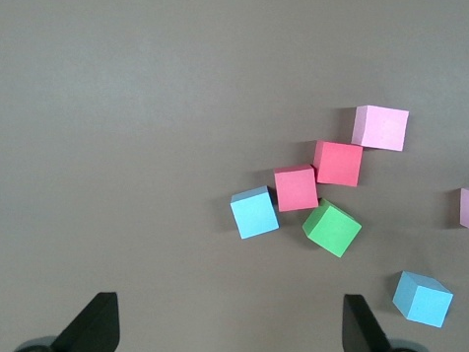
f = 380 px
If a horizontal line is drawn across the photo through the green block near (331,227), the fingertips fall below it.
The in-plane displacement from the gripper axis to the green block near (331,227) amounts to 12.7 cm to the right and 5.9 cm down.
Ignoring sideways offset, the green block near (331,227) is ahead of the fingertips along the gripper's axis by 41.6 cm.
